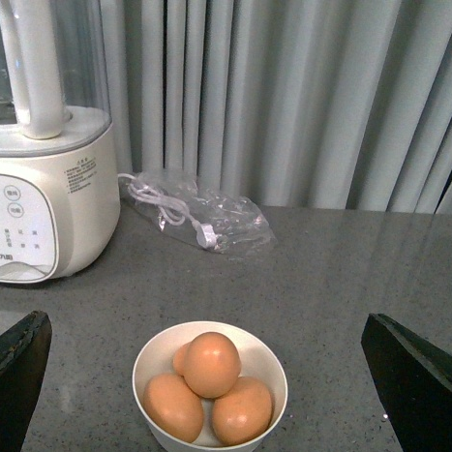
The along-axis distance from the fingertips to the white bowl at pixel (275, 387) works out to 13 centimeters.
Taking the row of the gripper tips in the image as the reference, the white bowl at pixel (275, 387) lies below it.
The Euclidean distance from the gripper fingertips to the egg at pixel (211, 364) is 19 centimeters.
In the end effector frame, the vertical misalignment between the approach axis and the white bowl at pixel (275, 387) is 18 centimeters down.
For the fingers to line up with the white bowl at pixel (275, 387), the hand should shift 7 centimeters to the right.
